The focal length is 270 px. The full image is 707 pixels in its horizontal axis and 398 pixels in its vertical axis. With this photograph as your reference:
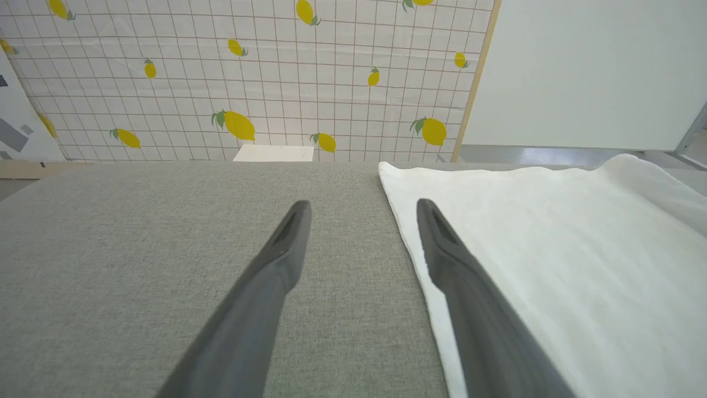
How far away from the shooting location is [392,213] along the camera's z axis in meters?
0.262

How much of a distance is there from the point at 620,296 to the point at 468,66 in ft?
2.337

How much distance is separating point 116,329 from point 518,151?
1.310 m

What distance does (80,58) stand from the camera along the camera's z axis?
0.680 m

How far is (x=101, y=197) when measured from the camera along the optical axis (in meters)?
0.279

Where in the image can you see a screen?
[248, 77]

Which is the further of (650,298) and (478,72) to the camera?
(478,72)

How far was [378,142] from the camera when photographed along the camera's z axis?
86.8 centimetres

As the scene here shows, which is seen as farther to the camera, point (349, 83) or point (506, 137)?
point (506, 137)

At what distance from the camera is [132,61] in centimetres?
69.4

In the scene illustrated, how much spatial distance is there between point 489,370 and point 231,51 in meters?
0.825

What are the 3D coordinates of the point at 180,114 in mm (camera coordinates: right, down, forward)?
(-494, -221, 784)

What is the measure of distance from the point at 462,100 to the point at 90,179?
843 millimetres

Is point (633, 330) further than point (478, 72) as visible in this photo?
No

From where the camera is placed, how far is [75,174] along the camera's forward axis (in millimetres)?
322

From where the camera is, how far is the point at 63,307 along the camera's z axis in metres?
0.171

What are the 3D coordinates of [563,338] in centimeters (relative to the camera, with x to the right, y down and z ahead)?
(13.0, 9.1, 16.0)

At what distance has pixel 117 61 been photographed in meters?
0.693
